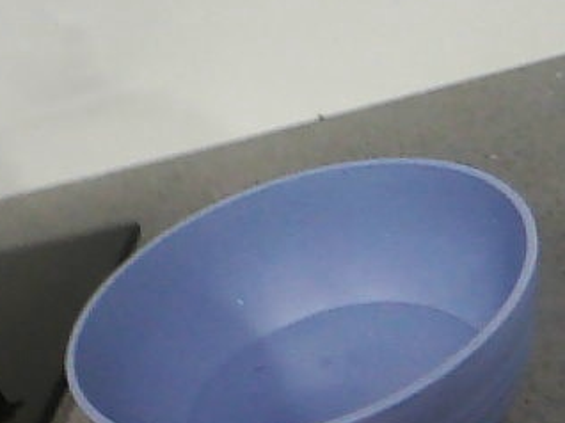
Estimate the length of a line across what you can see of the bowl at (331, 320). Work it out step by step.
Physical size ≈ 14.2 cm
Edges: (72, 334), (530, 340)
Apparent size = √((530 − 72)² + (340 − 334)²) = 458 px
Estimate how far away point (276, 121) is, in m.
0.58
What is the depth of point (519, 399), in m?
0.30
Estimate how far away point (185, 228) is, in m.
0.33
